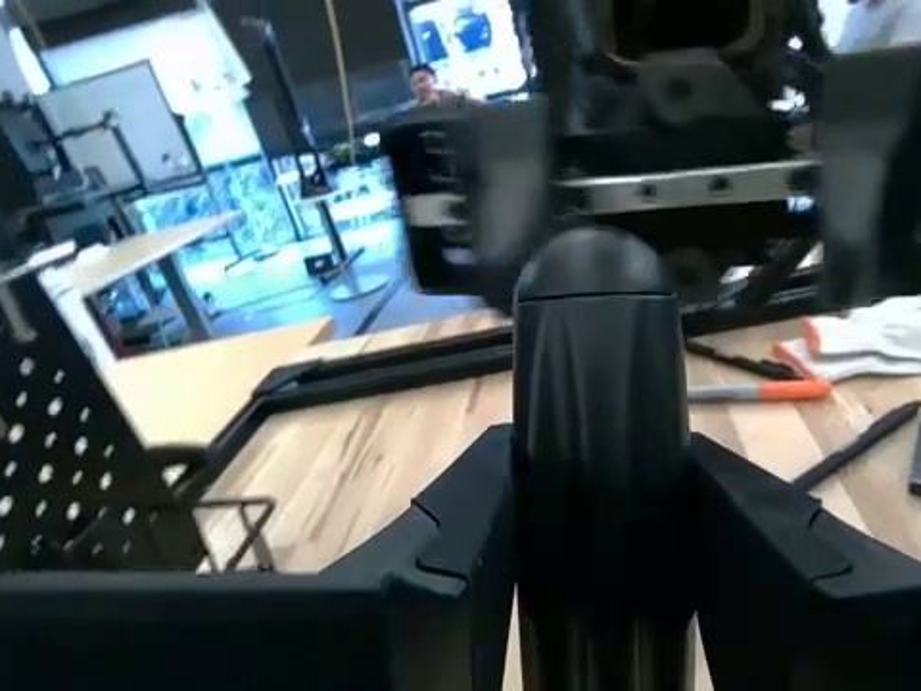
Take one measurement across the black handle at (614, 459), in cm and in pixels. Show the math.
Real size ≈ 2.6 cm
Endpoints: (513, 461), (687, 459)
Size in the image = √((687 - 513)² + (461 - 459)²) = 174 px
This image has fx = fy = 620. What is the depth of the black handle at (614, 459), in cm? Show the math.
Distance from the camera = focal length × real size / size in the image = 620 × 2.6 / 174 = 9.3 cm
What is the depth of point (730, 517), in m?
0.075
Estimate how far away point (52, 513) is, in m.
0.314
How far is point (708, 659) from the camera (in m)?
0.084
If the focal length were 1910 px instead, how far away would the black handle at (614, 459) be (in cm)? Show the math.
Distance from the camera = focal length × real size / size in the image = 1910 × 2.6 / 174 = 28.5 cm
